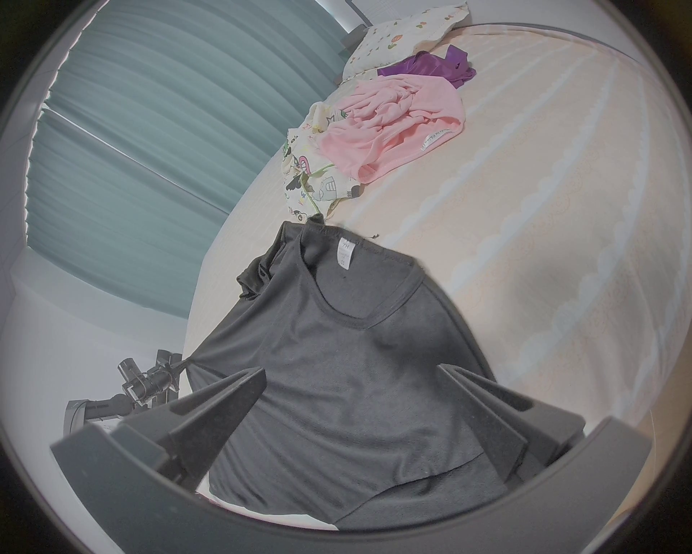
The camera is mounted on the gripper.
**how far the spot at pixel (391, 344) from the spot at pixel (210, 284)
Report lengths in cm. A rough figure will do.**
83 cm

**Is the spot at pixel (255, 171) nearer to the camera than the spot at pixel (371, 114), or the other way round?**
the spot at pixel (371, 114)

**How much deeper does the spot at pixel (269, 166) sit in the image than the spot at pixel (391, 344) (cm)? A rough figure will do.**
74 cm

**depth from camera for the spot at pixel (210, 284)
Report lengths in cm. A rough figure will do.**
70 cm

